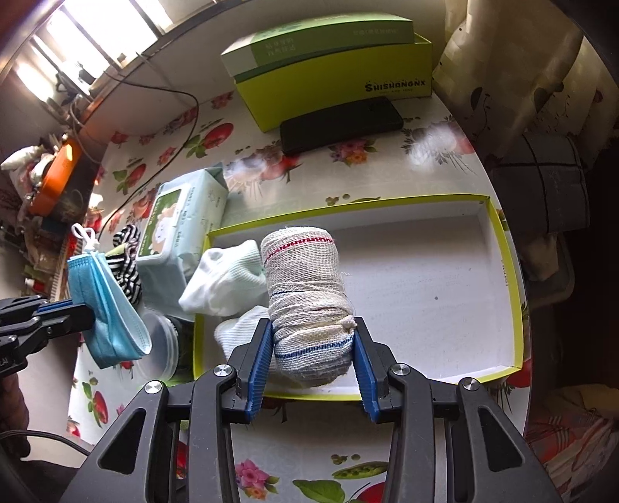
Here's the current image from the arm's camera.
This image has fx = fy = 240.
[request] Does the rolled cloth bandage measure less than 3 cm in width? (yes/no)
[reply] No
[request] To get the yellow-green shoebox over to the rolled cloth bandage, would it have to move closer to the camera or farther from the camera?
[reply] Closer
[request] right or left: where does the shallow yellow-rimmed box lid have to go to get to the yellow-green shoebox?
[reply] Left
[request] Which way does the yellow-green shoebox need to move relative to the camera to reach the shallow yellow-rimmed box lid, farther or closer?
[reply] Closer
